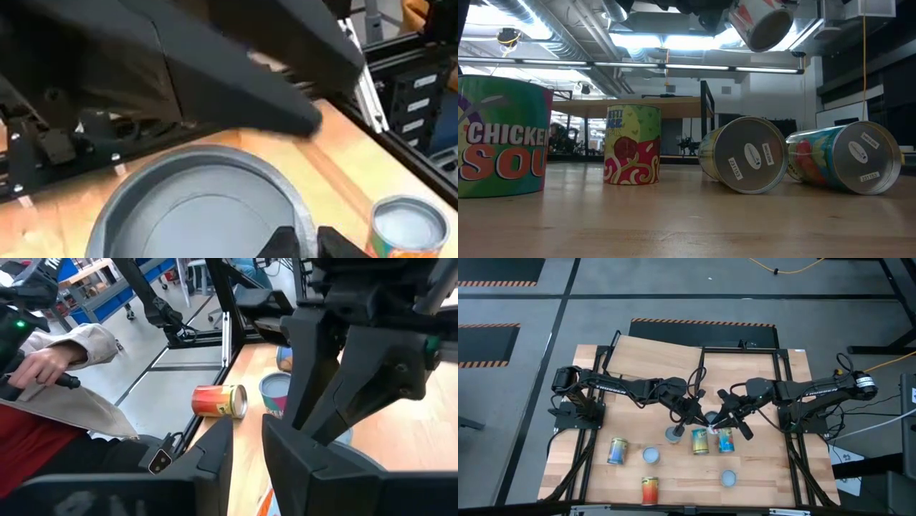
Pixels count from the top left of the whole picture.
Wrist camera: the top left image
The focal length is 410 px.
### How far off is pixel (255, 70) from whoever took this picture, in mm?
approximately 95 millimeters

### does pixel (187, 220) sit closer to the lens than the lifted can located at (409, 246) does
yes

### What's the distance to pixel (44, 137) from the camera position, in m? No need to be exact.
approximately 0.47 meters

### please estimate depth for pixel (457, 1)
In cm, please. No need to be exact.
approximately 59 centimeters

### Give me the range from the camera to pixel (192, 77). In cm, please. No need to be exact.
approximately 10 centimeters

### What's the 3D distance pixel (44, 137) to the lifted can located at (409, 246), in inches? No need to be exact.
approximately 15 inches

